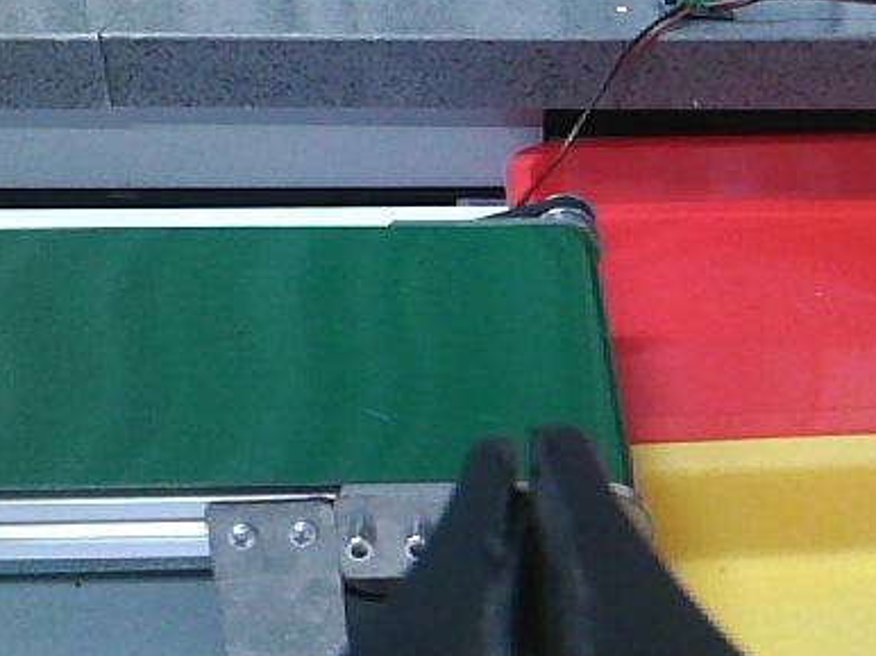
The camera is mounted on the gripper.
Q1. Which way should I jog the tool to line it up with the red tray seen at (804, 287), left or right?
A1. right

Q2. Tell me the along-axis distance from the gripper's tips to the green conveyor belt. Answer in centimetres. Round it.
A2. 21cm

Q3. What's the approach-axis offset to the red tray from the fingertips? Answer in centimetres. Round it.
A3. 38cm

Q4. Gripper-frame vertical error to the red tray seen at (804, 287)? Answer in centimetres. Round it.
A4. down 14cm

